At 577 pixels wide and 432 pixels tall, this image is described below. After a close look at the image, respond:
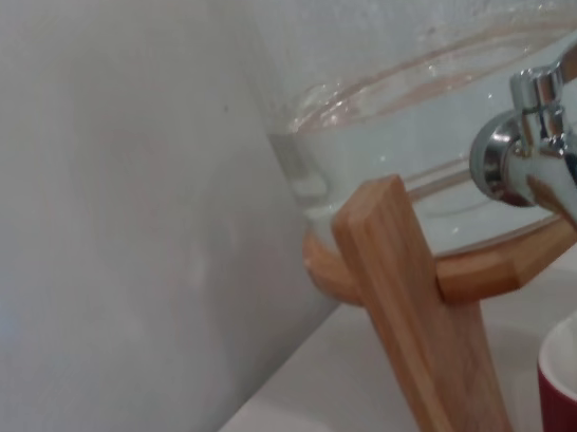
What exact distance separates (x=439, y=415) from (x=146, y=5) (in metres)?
0.28

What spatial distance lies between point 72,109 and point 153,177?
0.06 meters

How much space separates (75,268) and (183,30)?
0.16 metres

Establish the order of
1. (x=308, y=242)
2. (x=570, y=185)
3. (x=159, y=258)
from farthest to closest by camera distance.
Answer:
(x=159, y=258)
(x=308, y=242)
(x=570, y=185)

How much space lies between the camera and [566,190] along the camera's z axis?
0.613 ft

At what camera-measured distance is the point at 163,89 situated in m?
0.38

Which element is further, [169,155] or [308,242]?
[169,155]

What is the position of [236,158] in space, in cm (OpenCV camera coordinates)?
(-3.4, -3.7, 41.8)

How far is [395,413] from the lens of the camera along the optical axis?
1.096ft

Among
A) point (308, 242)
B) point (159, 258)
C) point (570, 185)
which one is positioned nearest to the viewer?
point (570, 185)

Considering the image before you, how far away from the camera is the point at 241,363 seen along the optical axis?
0.41 metres

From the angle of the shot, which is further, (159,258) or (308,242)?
(159,258)

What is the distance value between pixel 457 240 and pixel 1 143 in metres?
0.21

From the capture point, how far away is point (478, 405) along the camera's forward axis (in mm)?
243

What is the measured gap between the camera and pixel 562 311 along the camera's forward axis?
14.04 inches

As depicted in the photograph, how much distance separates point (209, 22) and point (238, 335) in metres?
0.20

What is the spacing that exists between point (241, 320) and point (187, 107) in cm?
13.9

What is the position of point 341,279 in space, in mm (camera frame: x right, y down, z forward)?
(22, 26, 260)

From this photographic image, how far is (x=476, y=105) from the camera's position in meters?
0.22

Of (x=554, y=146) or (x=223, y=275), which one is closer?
(x=554, y=146)

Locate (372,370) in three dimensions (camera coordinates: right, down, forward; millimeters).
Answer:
(49, 90, 376)

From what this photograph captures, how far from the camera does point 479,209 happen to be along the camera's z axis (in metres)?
0.24

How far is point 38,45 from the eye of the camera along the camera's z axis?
32.5cm
